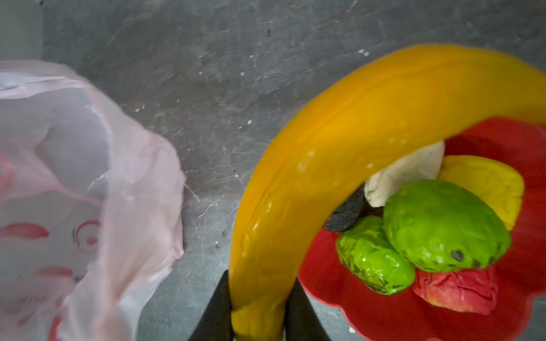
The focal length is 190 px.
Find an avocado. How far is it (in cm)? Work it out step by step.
Location: (345, 216)
Edge pixels: (329, 231), (364, 198)
Size in the image = √((364 − 329)² + (231 − 198)²) = 48 px
True size ≈ 5.1 cm
Depth = focal length × true size / size in the image = 190 × 5.1 / 48 = 20.2 cm
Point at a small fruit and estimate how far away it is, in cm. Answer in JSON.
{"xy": [487, 185], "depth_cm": 16.4}
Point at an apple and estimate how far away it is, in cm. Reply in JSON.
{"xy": [457, 292], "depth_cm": 16.9}
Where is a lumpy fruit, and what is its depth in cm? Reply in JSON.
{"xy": [408, 171], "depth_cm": 18.5}
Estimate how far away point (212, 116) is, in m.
0.304
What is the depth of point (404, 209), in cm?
15.2
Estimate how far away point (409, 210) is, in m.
0.148
